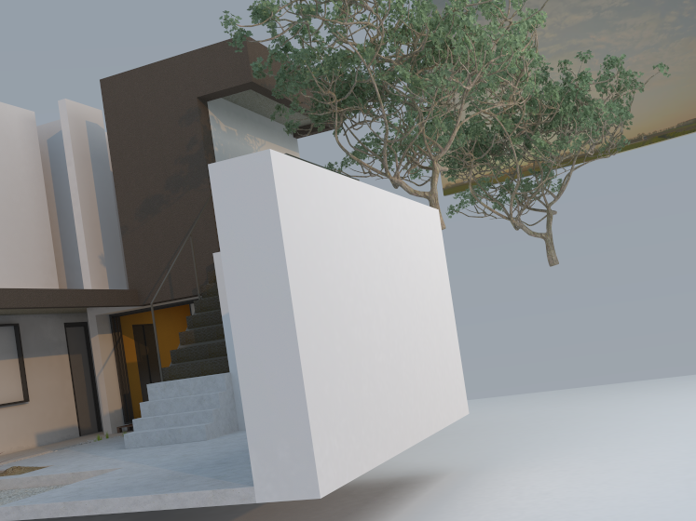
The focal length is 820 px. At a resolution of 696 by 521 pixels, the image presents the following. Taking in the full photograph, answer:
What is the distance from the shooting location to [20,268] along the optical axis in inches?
541

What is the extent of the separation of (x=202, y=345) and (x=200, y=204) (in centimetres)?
291

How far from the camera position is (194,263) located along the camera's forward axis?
12051 millimetres

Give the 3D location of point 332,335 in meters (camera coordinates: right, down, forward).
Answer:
(-0.12, 0.55, 6.00)

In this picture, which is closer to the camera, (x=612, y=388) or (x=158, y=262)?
(x=158, y=262)

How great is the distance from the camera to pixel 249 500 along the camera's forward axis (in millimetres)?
5545

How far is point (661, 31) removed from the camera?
20.8 metres

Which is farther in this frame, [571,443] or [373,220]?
[571,443]

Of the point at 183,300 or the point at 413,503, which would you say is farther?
the point at 183,300

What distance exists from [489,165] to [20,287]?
950 centimetres

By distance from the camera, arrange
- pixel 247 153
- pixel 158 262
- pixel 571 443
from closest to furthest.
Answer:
pixel 571 443
pixel 158 262
pixel 247 153

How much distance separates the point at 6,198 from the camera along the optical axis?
45.1 feet

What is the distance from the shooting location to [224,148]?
13.6 m

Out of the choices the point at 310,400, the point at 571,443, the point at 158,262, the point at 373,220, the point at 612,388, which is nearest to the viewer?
the point at 310,400

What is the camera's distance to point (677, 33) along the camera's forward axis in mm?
20512

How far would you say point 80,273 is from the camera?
15153 mm

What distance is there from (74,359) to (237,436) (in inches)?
251

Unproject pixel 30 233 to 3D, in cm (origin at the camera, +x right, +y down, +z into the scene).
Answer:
(-541, -44, 1411)

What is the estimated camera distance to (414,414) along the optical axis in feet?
24.4

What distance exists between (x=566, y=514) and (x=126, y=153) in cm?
957

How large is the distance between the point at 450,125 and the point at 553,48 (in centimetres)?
793

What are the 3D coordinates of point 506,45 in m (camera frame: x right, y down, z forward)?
(2.07, -2.80, 10.97)

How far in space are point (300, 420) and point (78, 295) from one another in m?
7.52
